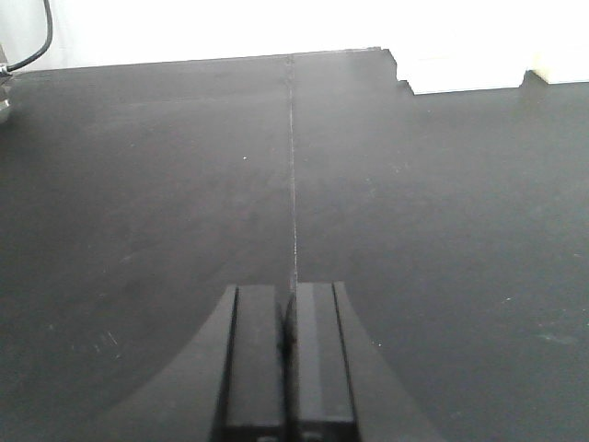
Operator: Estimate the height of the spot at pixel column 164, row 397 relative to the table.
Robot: around 16.6 centimeters
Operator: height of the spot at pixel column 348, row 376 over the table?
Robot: around 15.9 centimeters
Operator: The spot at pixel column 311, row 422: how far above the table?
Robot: around 16.2 centimeters
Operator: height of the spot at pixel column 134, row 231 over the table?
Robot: around 0.0 centimeters
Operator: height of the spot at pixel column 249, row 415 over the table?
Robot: around 16.1 centimeters
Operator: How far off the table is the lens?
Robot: around 23.1 centimeters
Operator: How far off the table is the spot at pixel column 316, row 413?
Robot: around 16.2 centimeters
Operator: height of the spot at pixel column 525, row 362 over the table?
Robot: around 0.0 centimeters
